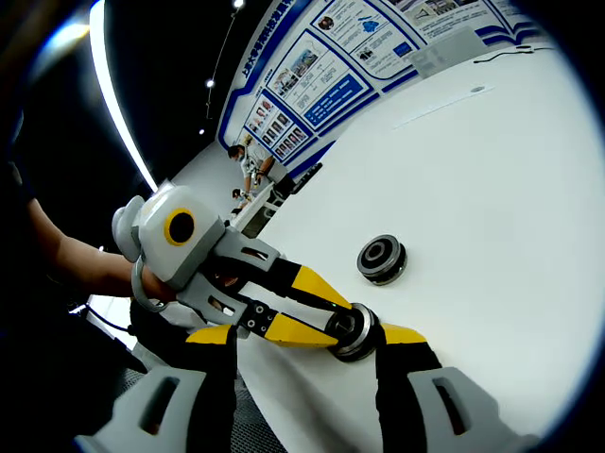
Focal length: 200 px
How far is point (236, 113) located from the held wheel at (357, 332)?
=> 13.2 ft
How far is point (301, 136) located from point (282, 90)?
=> 2.7 ft
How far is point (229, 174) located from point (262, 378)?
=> 16.1 ft
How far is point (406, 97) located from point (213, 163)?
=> 15.5 ft
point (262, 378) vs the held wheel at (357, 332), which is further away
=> point (262, 378)
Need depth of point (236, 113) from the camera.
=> 10.2 ft
